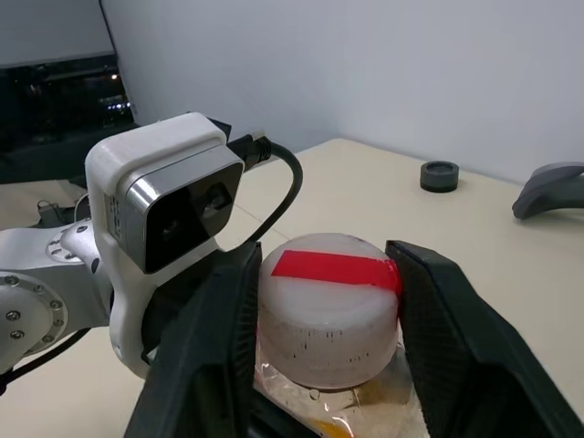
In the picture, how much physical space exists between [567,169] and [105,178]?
0.527 metres

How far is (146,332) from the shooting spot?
0.148 metres

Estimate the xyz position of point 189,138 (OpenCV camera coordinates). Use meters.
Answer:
(-0.032, -0.026, 0.115)

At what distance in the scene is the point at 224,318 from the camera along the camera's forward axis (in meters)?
0.063

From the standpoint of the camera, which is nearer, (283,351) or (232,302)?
(232,302)

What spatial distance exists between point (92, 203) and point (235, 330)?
0.261ft

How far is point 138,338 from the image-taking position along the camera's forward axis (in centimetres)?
14.8

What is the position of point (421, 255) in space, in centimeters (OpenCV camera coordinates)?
(2.9, 0.8, 8.0)

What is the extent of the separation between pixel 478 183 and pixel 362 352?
0.618 metres

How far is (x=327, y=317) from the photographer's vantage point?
0.278 feet

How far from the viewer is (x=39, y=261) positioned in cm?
17.8

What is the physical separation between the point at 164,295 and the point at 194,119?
7.0 centimetres

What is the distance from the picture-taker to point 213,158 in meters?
0.118

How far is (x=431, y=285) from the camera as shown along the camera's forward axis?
7.0cm

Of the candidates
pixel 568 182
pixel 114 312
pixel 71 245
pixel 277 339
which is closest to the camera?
pixel 277 339

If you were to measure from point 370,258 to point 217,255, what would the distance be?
0.083 meters

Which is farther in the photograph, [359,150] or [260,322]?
[359,150]

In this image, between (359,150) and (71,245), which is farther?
(359,150)

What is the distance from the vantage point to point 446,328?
0.063 m

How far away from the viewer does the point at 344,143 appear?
841 mm

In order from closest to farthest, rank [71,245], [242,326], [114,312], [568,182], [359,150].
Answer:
[242,326] < [114,312] < [71,245] < [568,182] < [359,150]

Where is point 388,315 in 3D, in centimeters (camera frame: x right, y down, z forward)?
(2.4, 2.4, 8.8)

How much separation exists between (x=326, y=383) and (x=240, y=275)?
0.133 feet
